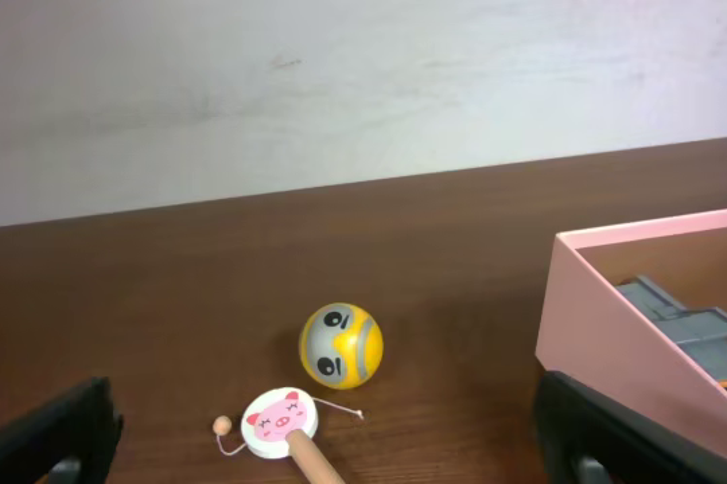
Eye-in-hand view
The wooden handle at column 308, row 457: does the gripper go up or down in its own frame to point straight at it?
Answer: down
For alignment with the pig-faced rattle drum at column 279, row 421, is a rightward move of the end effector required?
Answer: no
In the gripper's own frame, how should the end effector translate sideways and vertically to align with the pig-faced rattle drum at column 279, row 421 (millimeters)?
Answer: 33 mm left; 155 mm down
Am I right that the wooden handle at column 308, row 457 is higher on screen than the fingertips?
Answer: no
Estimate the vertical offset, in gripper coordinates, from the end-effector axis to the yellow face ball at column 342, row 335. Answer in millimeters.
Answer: 105 mm down
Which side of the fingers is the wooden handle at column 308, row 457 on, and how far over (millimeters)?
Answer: 12 mm left
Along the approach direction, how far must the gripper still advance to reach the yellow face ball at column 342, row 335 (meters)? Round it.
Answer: approximately 0.16 m
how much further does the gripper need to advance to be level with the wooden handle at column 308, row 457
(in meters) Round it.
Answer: approximately 0.10 m
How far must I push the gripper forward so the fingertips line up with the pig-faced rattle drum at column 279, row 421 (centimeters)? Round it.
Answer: approximately 13 cm
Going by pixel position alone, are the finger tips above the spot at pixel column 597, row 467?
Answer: yes
